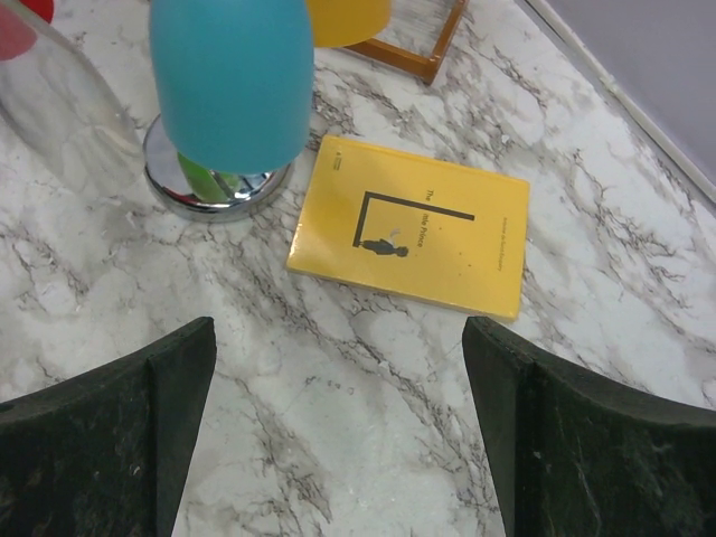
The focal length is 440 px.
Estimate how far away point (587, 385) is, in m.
0.09
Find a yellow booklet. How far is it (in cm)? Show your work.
Location: (396, 223)
Endpoints: (305, 201), (524, 251)
Apparent size = √((524 - 305)² + (251 - 201)²) = 225 px
Actual size ≈ 21.5 cm
Depth = focal length × actual size / apparent size = 440 × 21.5 / 225 = 42.0 cm
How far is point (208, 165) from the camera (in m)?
0.23
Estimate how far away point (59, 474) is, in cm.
7.0
